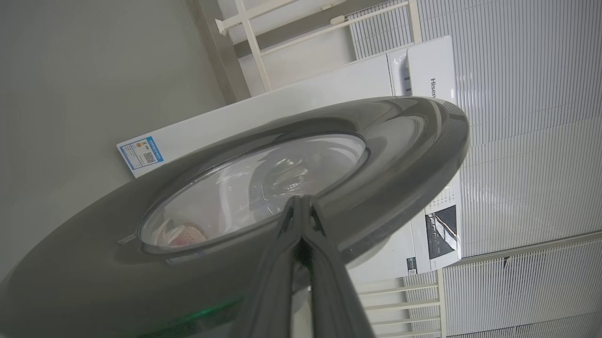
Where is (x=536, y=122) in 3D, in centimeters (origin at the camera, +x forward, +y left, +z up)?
(113.7, -123.4, 21.5)

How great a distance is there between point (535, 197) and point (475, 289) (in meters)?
0.786

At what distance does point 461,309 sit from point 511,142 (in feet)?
4.385

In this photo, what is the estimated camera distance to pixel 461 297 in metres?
1.654

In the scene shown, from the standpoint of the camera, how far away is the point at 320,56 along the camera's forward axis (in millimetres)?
1088

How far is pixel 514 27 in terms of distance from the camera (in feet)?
3.224

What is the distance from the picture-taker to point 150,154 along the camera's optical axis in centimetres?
57.1

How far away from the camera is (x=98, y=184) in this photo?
55.4 centimetres

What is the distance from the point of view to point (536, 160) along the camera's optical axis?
1218 millimetres

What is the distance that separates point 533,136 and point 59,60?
6.334ft

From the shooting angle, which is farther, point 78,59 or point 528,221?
point 528,221

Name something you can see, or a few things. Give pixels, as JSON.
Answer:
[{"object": "washing machine door", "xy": [400, 140]}]

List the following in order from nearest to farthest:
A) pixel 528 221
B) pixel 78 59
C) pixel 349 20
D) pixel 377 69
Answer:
pixel 377 69
pixel 78 59
pixel 349 20
pixel 528 221

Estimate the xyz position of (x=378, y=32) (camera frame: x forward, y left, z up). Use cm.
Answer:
(100.1, -35.3, 57.9)

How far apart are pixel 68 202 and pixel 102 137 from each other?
183mm

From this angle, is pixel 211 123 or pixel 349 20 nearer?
pixel 211 123

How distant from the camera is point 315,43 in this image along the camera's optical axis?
1.065 metres

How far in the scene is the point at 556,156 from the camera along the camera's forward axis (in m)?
1.192
